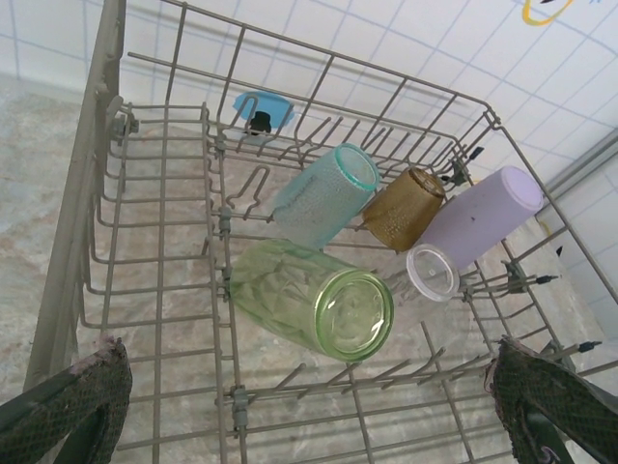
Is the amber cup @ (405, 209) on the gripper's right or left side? Right
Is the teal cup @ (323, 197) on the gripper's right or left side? Right
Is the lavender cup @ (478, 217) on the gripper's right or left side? Right
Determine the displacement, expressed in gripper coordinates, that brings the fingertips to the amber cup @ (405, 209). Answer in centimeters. 10.5 centimeters to the right, 9.5 centimeters down, 31.4 centimeters forward
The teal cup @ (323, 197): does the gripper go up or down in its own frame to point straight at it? Down
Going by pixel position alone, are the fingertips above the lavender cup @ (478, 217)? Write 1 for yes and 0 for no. 0
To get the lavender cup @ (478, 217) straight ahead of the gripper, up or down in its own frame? Down
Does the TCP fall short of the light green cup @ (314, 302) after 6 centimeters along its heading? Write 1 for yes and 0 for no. 1
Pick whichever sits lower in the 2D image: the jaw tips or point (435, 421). Point (435, 421)
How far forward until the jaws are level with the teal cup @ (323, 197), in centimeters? ~26.6 centimeters
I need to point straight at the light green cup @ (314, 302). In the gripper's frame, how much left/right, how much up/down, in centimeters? 0.2 centimeters to the right, 7.7 centimeters down
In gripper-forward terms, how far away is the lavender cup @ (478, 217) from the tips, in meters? ~0.321 meters
